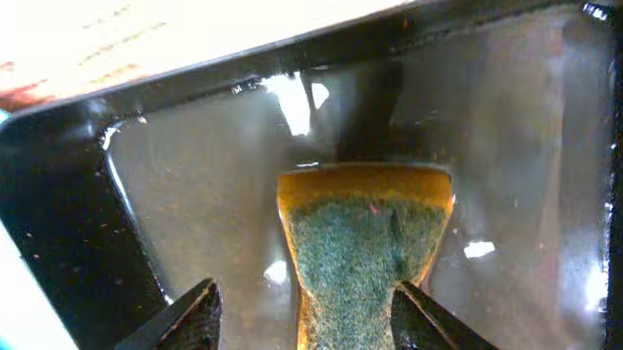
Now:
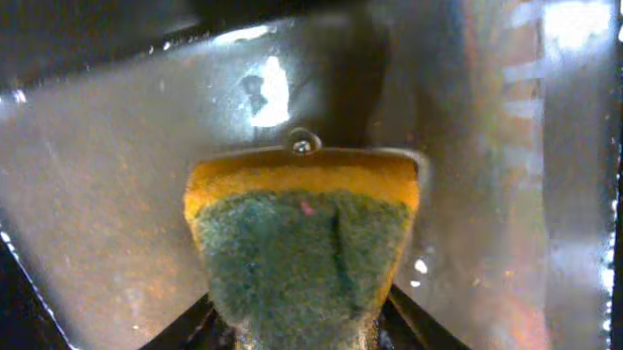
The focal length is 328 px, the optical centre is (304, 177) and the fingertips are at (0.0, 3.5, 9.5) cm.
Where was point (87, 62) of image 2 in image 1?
[188, 98]
